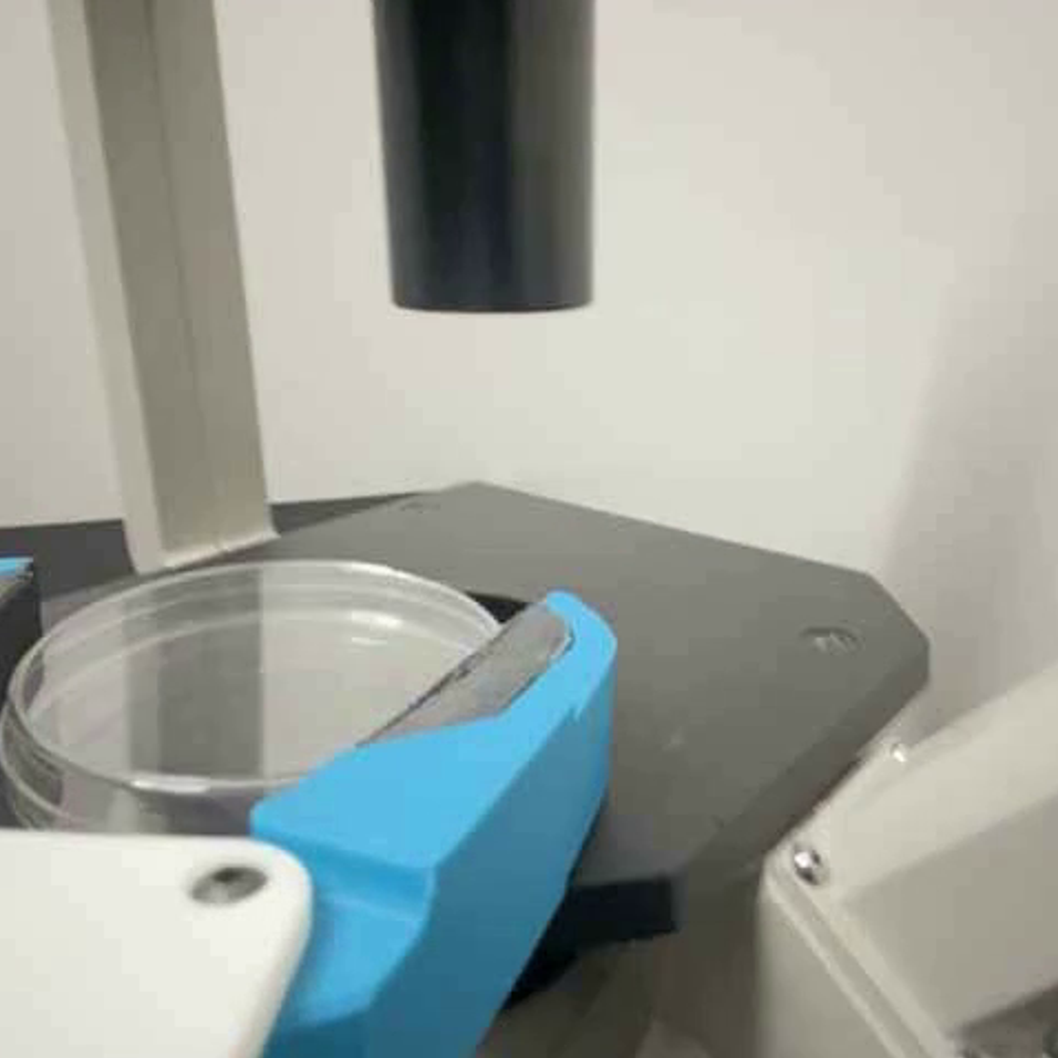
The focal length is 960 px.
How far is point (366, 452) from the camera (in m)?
0.589
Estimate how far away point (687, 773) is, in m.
0.172
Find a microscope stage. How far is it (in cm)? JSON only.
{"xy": [718, 640], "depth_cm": 22.4}
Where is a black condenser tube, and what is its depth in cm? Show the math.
Pixel: (483, 144)
Edges: (384, 157), (592, 157)
Apparent span = 592 - 384 = 208 px
Actual span: about 4.3 cm
Depth = focal length * actual span / apparent span = 960 * 4.3 / 208 = 19.8 cm
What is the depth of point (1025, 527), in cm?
36.5
